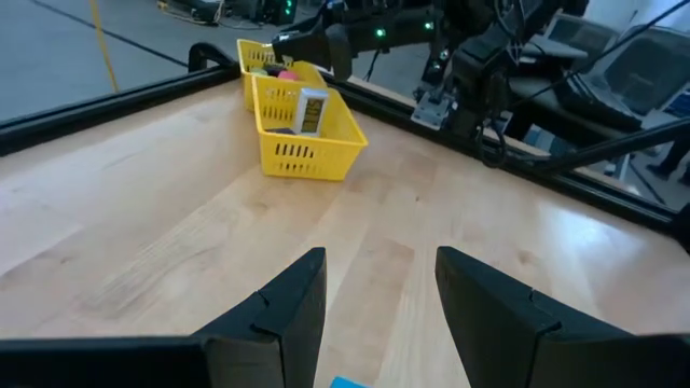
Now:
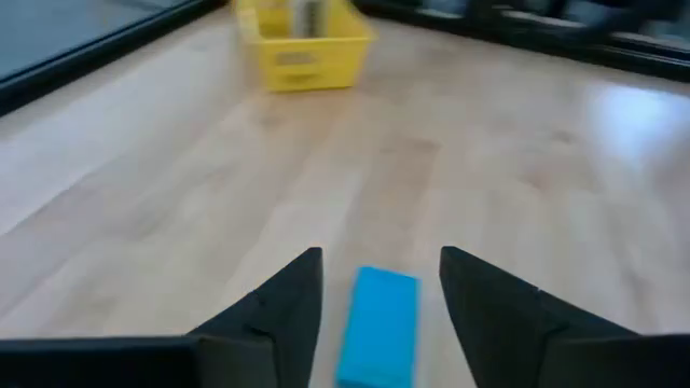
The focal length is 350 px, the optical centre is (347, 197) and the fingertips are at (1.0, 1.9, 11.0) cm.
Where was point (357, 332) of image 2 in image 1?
out of view
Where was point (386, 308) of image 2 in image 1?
out of view
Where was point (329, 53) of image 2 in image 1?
[326, 151]
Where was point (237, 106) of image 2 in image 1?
[231, 184]
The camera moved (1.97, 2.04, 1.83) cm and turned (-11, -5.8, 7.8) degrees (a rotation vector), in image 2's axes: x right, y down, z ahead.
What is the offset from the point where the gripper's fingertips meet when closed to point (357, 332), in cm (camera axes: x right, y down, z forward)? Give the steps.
In image 1: out of view, so can't triangulate
Estimated depth ≈ 17.0 cm
Right of the camera = (x − centre x) × depth ÷ focal length = (357 − 347) × 17.0 ÷ 350 = 0.5 cm
Down from the camera = (y − centre y) × depth ÷ focal length = (332 − 197) × 17.0 ÷ 350 = 6.6 cm
From the fingertips = (right, down, depth) − fingertips = (0.5, 6.6, 17.0) − (1.0, 1.9, 11.0) = (-0.5, 4.7, 6.0) cm
Between the fingers? no
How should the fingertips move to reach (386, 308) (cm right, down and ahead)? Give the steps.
In image 1: out of view, so can't triangulate
Estimated depth ≈ 18.0 cm
Right of the camera = (x − centre x) × depth ÷ focal length = (386 − 347) × 18.0 ÷ 350 = 2.0 cm
Down from the camera = (y − centre y) × depth ÷ focal length = (308 − 197) × 18.0 ÷ 350 = 5.7 cm
From the fingertips = (right, down, depth) − fingertips = (2.0, 5.7, 18.0) − (1.0, 1.9, 11.0) = (1.0, 3.8, 7.0) cm
Between the fingers? no
